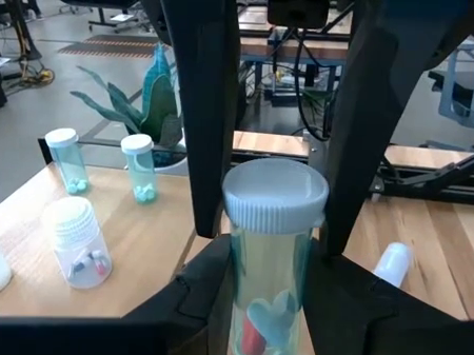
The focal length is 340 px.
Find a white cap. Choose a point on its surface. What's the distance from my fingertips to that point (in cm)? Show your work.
Where the fingertips would meet: at (271, 252), depth ≈ 11.0 cm
White cap: at (276, 191), depth ≈ 8.8 cm
Forward = object depth − fingertip depth = 8.8 − 11.0 = -2.2 cm
Right of the fingertips ≈ -0.1 cm
Down from the fingertips ≈ -1.9 cm
Straight-line distance = √(forward² + right² + down²) = √((-2.2)² + (-0.1)² + (-1.9)²) = 2.9 cm
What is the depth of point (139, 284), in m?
0.247
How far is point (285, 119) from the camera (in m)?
2.507
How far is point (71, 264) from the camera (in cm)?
23.6
